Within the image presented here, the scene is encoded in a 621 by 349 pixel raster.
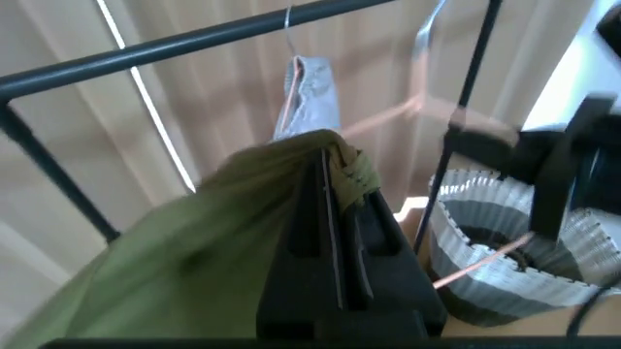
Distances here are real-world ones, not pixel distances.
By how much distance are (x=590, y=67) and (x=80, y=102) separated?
4.869ft

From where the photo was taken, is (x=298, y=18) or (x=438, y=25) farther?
(x=438, y=25)

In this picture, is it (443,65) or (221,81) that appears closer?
(221,81)

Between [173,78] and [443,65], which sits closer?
[173,78]

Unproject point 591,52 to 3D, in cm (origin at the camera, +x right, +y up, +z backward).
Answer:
(94.3, 40.8, -102.5)

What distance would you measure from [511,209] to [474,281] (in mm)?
318

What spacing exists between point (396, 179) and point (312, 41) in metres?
0.721

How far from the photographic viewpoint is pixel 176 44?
36.2cm

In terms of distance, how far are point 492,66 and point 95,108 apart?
1.141m

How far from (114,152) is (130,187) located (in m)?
0.121

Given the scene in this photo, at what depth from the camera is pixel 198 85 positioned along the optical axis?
2.305 ft

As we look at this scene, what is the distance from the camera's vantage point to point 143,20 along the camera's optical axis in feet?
1.901

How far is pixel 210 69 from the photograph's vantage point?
68.7cm

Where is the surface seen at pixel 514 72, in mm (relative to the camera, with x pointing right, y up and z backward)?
(735, 366, -1094)

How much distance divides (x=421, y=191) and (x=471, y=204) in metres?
0.261

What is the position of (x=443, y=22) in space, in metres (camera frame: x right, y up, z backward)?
(0.370, 0.411, -0.835)

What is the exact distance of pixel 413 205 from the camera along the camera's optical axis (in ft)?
4.609

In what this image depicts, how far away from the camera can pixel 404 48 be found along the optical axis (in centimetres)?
84.8

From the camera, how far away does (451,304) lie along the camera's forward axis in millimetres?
1109

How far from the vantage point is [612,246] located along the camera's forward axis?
88.2 cm

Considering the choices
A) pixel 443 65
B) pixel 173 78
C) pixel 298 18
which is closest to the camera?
pixel 298 18

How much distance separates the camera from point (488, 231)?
1.155 meters

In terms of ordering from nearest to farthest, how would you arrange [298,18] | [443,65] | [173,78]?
[298,18]
[173,78]
[443,65]
